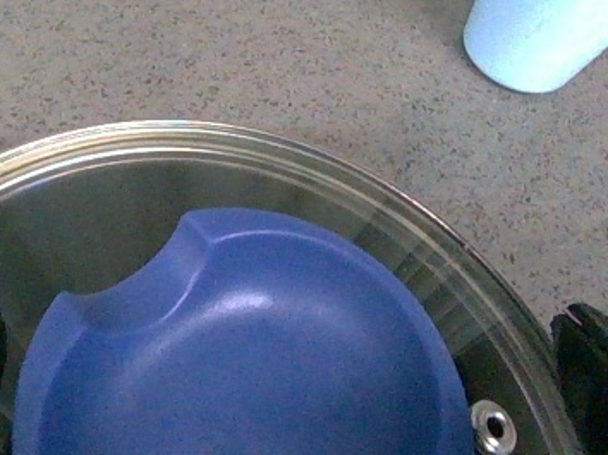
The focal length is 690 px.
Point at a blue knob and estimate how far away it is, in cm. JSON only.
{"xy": [236, 400], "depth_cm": 9.3}
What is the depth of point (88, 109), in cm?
28.2
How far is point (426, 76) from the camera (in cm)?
33.3
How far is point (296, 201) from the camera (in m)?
0.167
